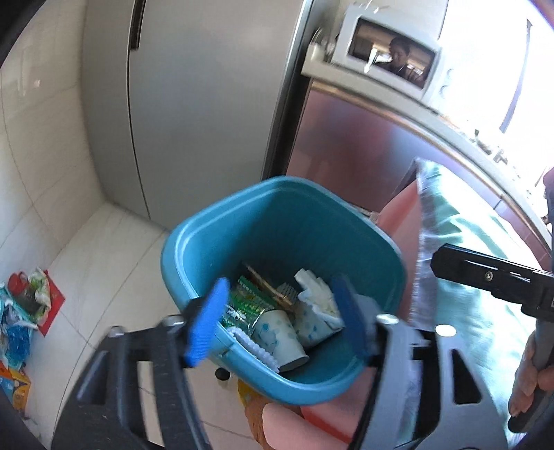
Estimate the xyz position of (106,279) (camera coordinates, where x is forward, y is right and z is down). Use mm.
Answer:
(644, -715, 225)

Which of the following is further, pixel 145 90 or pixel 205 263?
pixel 145 90

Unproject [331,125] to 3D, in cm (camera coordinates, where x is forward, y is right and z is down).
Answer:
(48.4, 12.9, -25.0)

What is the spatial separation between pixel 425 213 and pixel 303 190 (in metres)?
0.15

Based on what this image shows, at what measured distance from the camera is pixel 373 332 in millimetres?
67

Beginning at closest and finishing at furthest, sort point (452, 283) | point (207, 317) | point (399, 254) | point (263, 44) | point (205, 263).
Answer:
point (207, 317)
point (452, 283)
point (399, 254)
point (205, 263)
point (263, 44)

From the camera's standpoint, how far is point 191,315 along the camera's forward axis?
0.08m

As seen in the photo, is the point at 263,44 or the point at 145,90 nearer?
the point at 263,44

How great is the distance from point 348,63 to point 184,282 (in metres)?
0.71

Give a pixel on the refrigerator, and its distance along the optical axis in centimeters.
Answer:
(194,104), 44.3 centimeters

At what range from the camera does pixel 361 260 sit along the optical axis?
226 mm

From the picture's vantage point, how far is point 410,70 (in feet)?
1.42

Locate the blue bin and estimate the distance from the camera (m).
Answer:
[277, 243], 0.285 m

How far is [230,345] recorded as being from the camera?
11.0cm

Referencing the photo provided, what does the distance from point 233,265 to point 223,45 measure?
1.469 feet

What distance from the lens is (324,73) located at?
0.40 metres

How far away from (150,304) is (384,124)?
0.94 metres

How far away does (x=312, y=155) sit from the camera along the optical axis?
0.56 metres

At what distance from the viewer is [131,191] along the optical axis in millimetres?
747
